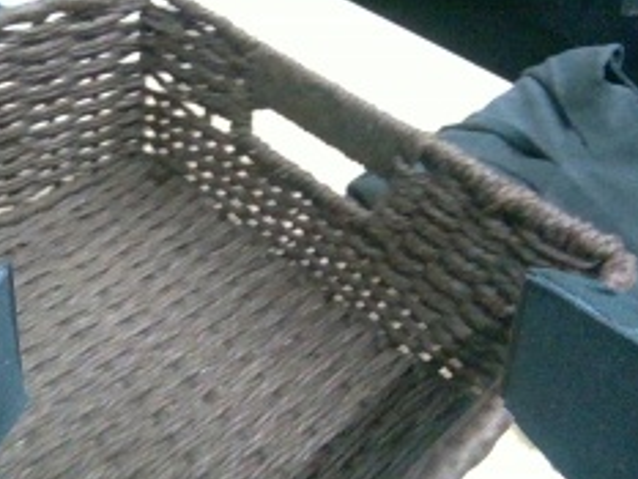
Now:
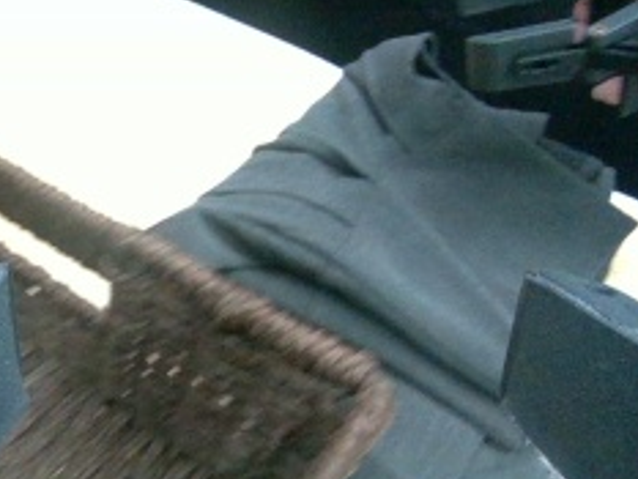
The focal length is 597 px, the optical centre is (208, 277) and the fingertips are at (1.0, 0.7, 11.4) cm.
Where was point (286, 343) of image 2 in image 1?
[551, 223]
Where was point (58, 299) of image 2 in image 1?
[322, 200]
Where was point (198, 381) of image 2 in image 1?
[446, 265]
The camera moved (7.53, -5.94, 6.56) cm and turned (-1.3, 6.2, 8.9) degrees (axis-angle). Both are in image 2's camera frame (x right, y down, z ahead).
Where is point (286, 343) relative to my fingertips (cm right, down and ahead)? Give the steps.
In image 1: (551, 223)
Lens distortion: small
Corrected for the turn = (551, 223) rotated by (1.3, -6.2, -8.9) degrees = (458, 168)
Parallax in y = 168 - 343 = -175 px
Pixels from centre = 168 - 277 = -109 px
Depth = (focal length * move down - pixels from centre * move ahead) / parallax = (597 * (-5.94) - (-109) * 6.56) / (-175) = (-3546.18 - (-715.04)) / (-175) = -2831.14 / (-175) = 16.2 cm
Right of the camera = (x - centre x) * depth / focal length = (286 - 208) * 16.2 / 597 = 2.1 cm
Down from the camera = (y - centre y) * depth / focal length = (343 - 277) * 16.2 / 597 = 1.8 cm
From the fingertips = (right, down, depth) - fingertips = (2.1, 1.8, 16.2) - (1.0, 0.7, 11.4) = (1.1, 1.1, 4.8) cm
Would the fingertips close on that exact spot? no
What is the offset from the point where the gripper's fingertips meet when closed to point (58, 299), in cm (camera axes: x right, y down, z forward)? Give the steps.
In image 1: (322, 200)
Lens distortion: small
Corrected for the turn = (322, 200) rotated by (1.3, -6.2, -8.9) degrees = (243, 176)
Parallax in x = 243 - 58 = 185 px
Pixels from centre = 243 - 208 = 35 px
Depth = (focal length * move right - pixels from centre * move ahead) / parallax = (597 * 7.53 - 35 * 6.56) / 185 = (4495.41 - 229.6) / 185 = 4265.81 / 185 = 23.1 cm
Right of the camera = (x - centre x) * depth / focal length = (58 - 208) * 23.1 / 597 = -5.8 cm
Down from the camera = (y - centre y) * depth / focal length = (299 - 277) * 23.1 / 597 = 0.9 cm
From the fingertips = (right, down, depth) - fingertips = (-5.8, 0.9, 23.1) - (1.0, 0.7, 11.4) = (-6.8, 0.2, 11.7) cm
Would the fingertips close on that exact spot? no
